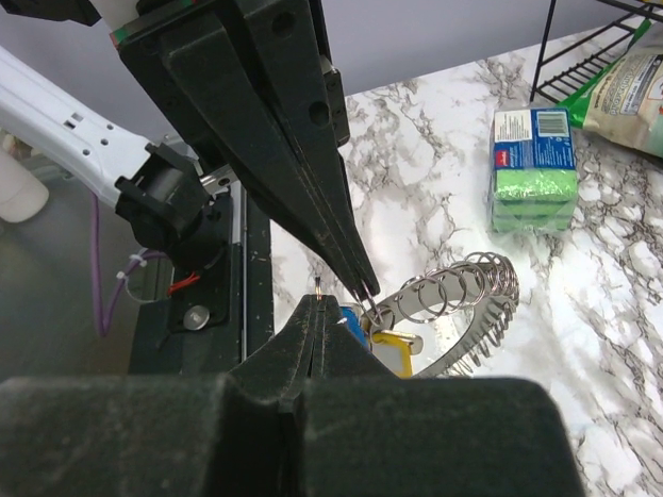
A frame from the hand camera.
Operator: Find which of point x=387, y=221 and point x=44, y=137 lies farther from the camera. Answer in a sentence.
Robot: That would be point x=387, y=221.
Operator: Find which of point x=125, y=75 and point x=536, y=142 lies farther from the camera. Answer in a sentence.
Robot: That would be point x=125, y=75.
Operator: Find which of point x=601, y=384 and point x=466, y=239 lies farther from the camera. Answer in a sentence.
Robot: That would be point x=466, y=239.
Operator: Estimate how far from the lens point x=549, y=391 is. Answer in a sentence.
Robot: Its depth is about 34.2 cm.
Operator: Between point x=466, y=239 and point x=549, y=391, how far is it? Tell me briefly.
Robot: Looks like 16.9 cm.
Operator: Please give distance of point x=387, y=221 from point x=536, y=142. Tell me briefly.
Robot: approx 17.5 cm
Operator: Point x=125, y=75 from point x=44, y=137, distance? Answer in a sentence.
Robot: That's roughly 30.9 cm.
